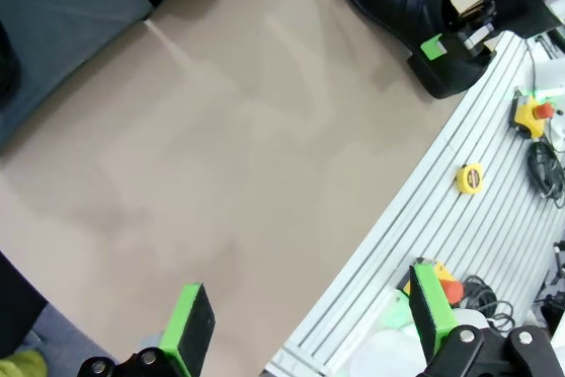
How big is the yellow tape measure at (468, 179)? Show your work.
Physical size ≈ 5.8 cm
Edges: (468, 164), (468, 194)
Size in pixels = 194 - 164 = 30 px
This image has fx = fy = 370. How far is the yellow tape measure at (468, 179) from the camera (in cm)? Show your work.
Distance = focal length · physical size / size in pixels = 370 · 5.8 / 30 = 71.5 cm
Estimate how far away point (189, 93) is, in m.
0.37
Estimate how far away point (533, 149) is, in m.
0.79
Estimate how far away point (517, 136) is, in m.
0.79
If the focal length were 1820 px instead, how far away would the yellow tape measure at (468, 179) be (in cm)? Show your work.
Distance = focal length · physical size / size in pixels = 1820 · 5.8 / 30 = 351.9 cm
